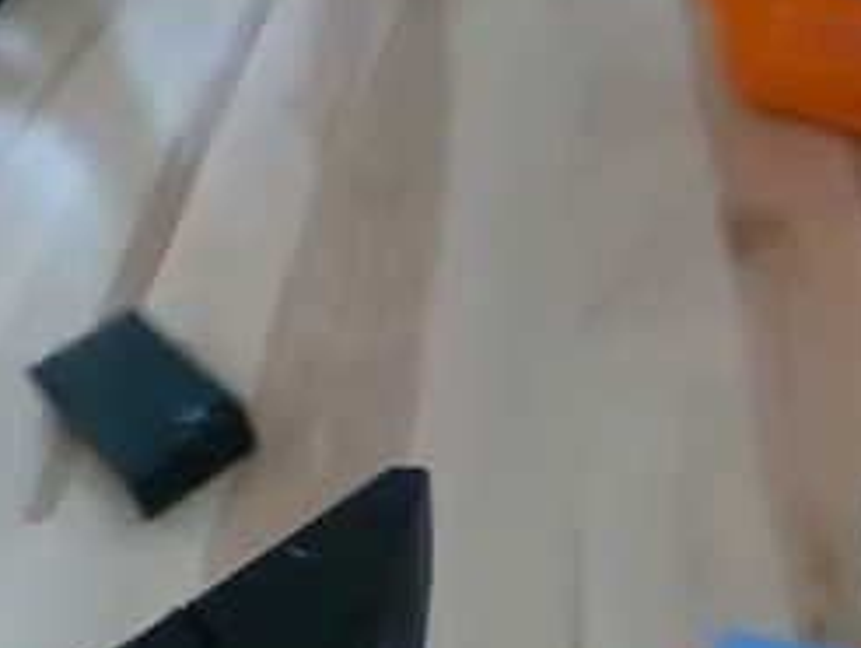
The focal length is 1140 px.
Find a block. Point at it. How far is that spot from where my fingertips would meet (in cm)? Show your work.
Where the fingertips would meet: at (656, 518), depth ~ 10.9 cm
Block: at (152, 418), depth ~ 28.4 cm
Forward = object depth - fingertip depth = 28.4 - 10.9 = 17.5 cm
Right of the fingertips ~ -10.9 cm
Down from the fingertips ~ 0.5 cm
Total distance = sqrt(forward**2 + right**2 + down**2) = sqrt(17.5**2 + (-10.9)**2 + 0.5**2) = 20.6 cm
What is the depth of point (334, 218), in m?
0.37
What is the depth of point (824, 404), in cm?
28.1
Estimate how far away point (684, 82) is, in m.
0.41
